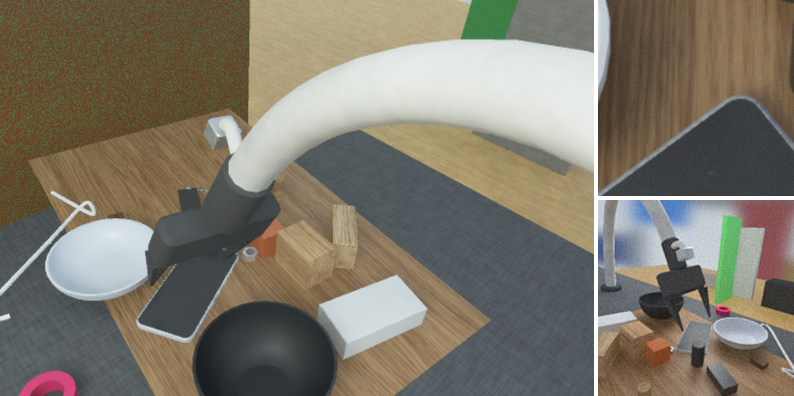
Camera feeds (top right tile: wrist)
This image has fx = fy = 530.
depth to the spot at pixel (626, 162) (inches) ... 8.5
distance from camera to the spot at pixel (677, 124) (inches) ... 8.6
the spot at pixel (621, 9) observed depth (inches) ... 9.4
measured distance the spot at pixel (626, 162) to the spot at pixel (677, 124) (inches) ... 1.0
